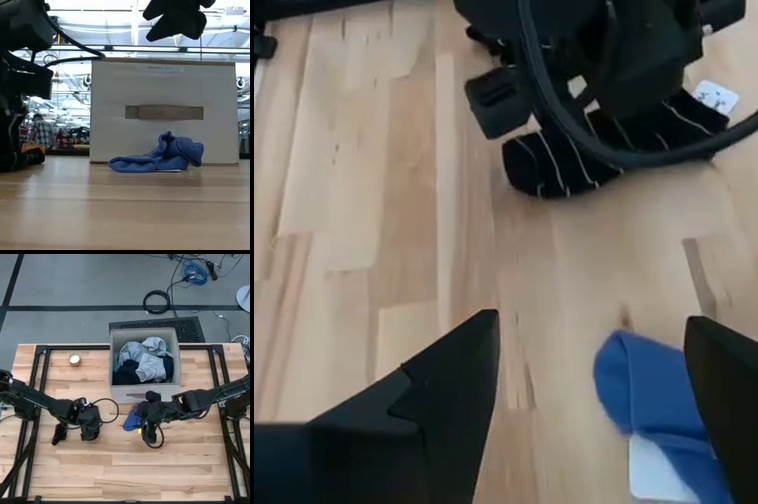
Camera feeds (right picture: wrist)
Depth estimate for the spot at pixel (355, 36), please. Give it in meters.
0.474 meters
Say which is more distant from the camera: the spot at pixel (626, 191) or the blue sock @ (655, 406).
the spot at pixel (626, 191)
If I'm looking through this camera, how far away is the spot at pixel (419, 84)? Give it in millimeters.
427 millimeters
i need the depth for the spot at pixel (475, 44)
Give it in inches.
17.2 inches
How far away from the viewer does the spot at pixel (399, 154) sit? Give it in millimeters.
394 millimeters
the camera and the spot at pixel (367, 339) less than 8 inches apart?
nope
